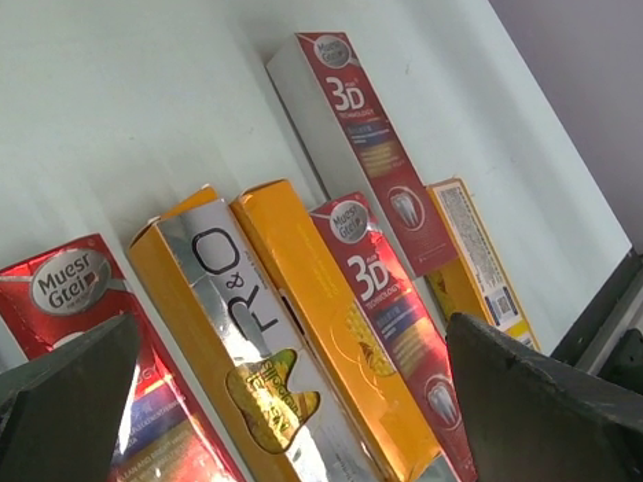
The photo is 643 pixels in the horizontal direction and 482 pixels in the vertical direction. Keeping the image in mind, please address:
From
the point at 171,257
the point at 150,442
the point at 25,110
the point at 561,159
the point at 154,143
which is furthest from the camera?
the point at 561,159

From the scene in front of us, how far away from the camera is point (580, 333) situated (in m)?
0.561

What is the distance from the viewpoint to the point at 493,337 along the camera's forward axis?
0.402 ft

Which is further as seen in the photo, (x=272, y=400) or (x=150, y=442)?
(x=272, y=400)

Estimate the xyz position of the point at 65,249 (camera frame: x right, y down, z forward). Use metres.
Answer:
(-0.115, 0.004, 0.234)

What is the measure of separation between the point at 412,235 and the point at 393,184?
1.57 inches

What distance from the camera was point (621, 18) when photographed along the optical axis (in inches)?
27.39

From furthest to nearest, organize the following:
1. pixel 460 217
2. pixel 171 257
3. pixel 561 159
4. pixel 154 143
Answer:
pixel 561 159 > pixel 460 217 > pixel 154 143 > pixel 171 257

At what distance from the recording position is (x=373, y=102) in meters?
0.412

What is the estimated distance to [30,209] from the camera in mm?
269

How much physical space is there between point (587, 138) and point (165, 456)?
732mm

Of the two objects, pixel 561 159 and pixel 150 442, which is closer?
pixel 150 442

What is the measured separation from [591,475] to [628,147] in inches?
30.51

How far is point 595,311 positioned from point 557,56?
1.192ft

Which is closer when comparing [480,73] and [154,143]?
[154,143]

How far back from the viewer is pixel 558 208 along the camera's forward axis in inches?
24.41

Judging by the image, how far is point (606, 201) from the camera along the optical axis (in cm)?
77.3

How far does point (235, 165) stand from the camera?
361 millimetres

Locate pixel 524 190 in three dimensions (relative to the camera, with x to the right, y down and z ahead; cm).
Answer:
(21.7, -5.4, 58.9)

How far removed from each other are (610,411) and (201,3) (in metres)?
0.398

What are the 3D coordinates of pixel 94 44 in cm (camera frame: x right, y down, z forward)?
(-14.1, -12.2, 32.9)

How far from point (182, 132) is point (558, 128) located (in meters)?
0.538

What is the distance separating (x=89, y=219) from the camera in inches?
11.25
